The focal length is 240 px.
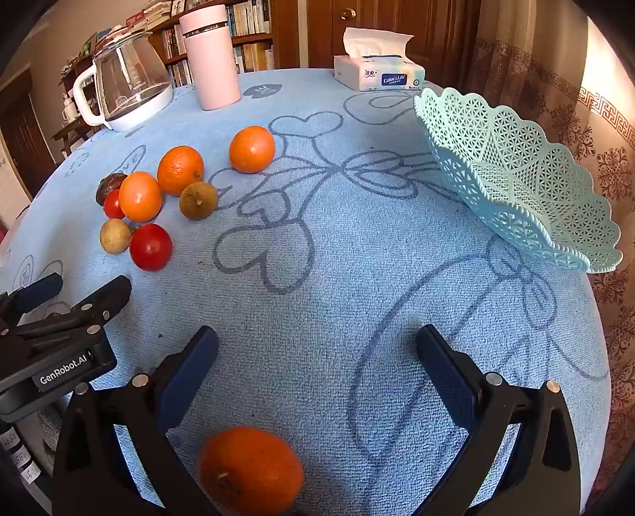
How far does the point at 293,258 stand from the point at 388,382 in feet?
0.27

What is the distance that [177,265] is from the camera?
13.4 cm

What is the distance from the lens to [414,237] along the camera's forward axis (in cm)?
14.1

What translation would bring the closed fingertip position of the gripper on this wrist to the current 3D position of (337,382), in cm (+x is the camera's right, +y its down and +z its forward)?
(0.9, 1.7, -3.2)

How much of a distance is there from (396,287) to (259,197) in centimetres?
10.9

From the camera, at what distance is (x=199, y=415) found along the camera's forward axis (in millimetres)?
86

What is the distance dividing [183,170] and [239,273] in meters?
0.09

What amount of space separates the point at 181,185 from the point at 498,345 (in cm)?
23.0

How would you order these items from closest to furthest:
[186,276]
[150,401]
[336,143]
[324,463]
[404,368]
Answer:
[150,401]
[324,463]
[404,368]
[186,276]
[336,143]

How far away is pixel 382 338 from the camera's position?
0.11 metres

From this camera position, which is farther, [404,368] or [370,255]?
[370,255]

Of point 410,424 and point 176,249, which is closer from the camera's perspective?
point 410,424

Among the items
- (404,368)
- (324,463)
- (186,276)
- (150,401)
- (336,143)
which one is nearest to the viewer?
(150,401)

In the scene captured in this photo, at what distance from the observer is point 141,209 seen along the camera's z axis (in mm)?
143

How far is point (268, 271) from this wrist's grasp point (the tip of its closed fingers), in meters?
0.04

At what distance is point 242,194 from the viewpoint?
6.56 inches

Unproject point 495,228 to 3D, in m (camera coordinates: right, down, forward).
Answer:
(0.109, -0.019, 0.118)

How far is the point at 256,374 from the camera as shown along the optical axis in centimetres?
10.0

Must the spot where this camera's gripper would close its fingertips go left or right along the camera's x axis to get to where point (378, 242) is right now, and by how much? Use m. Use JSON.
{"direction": "right", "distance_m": 0.036}

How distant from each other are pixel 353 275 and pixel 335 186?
72 mm

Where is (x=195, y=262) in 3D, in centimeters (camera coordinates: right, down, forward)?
(-7.2, 0.2, 13.4)

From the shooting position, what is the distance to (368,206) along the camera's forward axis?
155mm

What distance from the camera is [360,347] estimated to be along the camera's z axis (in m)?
0.11

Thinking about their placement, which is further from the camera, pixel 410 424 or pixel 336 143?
pixel 336 143

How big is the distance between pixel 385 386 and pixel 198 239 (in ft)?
0.45

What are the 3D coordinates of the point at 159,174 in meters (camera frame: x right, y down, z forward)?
(-0.118, -0.065, 0.149)

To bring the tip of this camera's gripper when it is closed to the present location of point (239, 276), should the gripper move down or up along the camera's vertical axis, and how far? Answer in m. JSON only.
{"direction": "up", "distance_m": 0.028}
